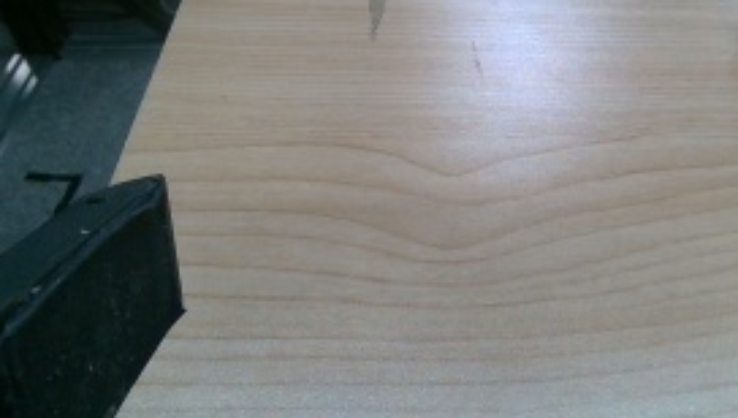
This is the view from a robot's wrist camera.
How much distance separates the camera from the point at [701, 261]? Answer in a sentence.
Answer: Measured from the camera, the point at [701, 261] is 141 mm away.
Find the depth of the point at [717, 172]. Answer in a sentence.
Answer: Seen from the camera, the point at [717, 172] lies at a depth of 160 mm.
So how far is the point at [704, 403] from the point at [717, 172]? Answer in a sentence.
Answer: The segment joining the point at [704, 403] and the point at [717, 172] has a length of 72 mm.
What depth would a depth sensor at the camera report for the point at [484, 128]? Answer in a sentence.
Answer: The point at [484, 128] has a depth from the camera of 173 mm.
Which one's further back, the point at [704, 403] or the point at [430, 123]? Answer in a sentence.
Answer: Between the point at [430, 123] and the point at [704, 403], the one that lies farther from the camera is the point at [430, 123].
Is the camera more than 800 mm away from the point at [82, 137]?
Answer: yep
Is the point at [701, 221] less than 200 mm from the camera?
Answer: yep
